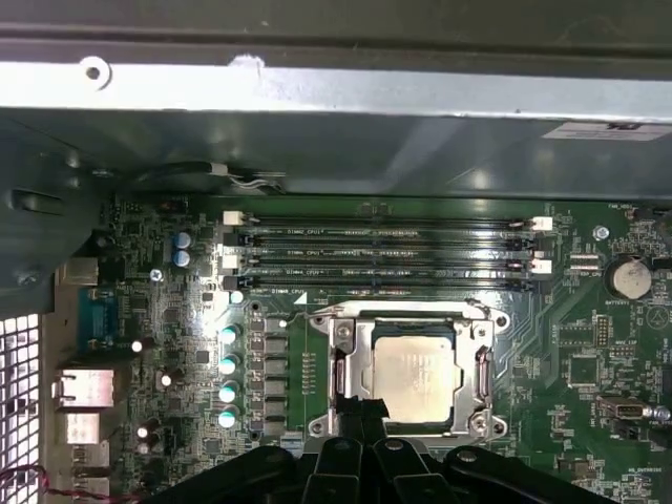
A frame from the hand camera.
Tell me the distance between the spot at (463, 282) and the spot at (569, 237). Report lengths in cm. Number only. 6.2
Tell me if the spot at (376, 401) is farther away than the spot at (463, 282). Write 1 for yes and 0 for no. 0
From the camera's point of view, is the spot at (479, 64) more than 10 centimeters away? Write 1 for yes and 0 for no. 0
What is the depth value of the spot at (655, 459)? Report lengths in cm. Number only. 22.1
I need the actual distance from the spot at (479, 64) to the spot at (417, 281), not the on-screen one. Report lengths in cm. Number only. 15.8
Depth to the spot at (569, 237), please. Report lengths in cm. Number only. 21.8
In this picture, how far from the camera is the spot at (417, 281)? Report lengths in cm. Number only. 21.5
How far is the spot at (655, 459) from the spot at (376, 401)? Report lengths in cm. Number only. 17.8
